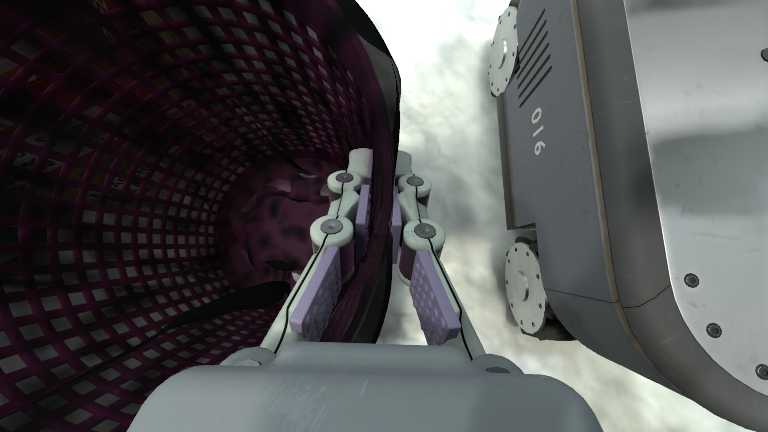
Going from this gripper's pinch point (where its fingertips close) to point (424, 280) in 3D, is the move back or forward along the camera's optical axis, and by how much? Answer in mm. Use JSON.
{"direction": "back", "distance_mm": 54}

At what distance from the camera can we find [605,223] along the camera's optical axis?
0.20m

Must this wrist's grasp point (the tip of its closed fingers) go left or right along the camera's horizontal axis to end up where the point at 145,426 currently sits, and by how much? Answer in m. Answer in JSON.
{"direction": "left", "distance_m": 0.032}

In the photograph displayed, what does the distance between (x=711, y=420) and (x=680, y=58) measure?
1.581 feet

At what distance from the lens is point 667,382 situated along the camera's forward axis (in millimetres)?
180

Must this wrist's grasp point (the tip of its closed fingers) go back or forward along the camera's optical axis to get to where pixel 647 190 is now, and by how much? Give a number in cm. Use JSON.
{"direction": "forward", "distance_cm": 3.7}

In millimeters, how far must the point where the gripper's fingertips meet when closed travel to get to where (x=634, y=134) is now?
177

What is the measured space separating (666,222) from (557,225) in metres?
0.08

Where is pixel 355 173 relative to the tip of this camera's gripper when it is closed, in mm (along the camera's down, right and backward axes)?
(-3, -10, 16)

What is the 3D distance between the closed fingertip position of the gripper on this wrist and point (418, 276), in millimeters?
61

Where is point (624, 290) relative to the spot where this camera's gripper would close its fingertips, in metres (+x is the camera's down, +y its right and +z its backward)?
(0.063, 0.156, -0.037)

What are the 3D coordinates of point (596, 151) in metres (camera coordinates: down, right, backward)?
(-0.047, 0.156, -0.203)

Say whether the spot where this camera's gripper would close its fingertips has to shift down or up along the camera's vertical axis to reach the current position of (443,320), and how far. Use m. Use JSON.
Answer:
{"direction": "down", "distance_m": 0.043}

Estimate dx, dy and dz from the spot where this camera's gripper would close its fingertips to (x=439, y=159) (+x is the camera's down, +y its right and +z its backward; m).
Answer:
(-0.075, 0.091, -0.303)

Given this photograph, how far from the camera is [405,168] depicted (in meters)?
0.13

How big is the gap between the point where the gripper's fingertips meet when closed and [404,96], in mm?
373

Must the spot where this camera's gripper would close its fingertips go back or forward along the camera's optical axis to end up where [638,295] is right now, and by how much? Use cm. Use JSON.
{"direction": "forward", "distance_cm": 3.1}

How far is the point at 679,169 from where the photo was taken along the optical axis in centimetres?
17.6

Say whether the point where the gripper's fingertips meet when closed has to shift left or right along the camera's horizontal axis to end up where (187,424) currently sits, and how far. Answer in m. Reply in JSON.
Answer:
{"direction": "left", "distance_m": 0.026}

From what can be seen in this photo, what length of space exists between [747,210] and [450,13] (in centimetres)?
48.0
